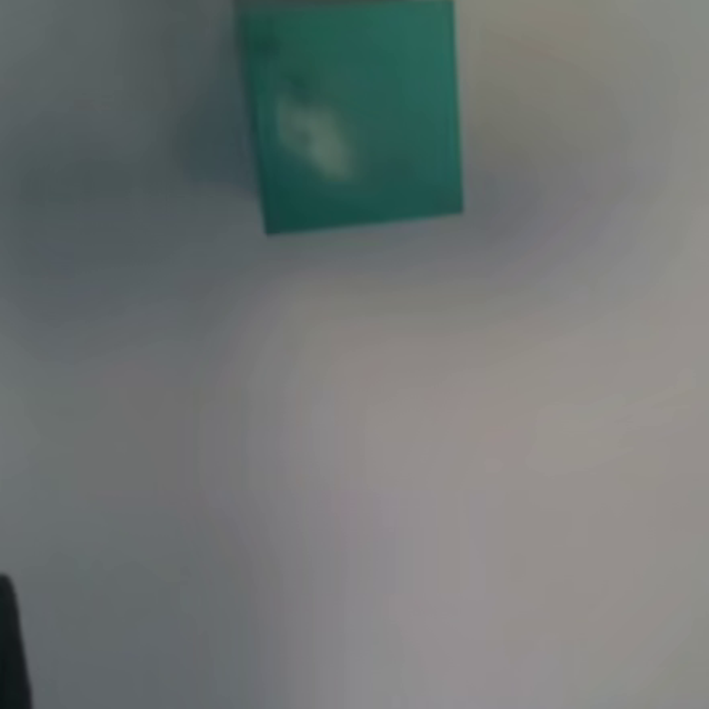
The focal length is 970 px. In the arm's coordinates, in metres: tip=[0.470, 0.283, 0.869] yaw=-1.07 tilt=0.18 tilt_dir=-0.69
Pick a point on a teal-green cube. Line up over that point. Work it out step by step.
Teal-green cube: pixel (352, 81)
Going straight down, the gripper lands at: (320, 326)
Gap right in the picture ≈ 0.004 m
Gap up in the picture ≈ 0.059 m
Picture right, in the arm's axes = (cos(yaw), sin(yaw)) = (cos(-1.07), sin(-1.07)) = (0.480, -0.877)
Picture up, in the arm's axes = (-sin(yaw), cos(yaw)) = (0.877, 0.480)
Move = gap right × picture right + gap up × picture up = 0.004 × (0.480, -0.877) + 0.059 × (0.877, 0.480) = (0.054, 0.025) m
New position = tip + move = (0.470, 0.283) + (0.054, 0.025) = (0.524, 0.308) m
Distance to move = √(0.054² + 0.025²) = 0.060 m
Lined up before the move (within 0.02 m)? 0.060 ≥ 0.02, so no
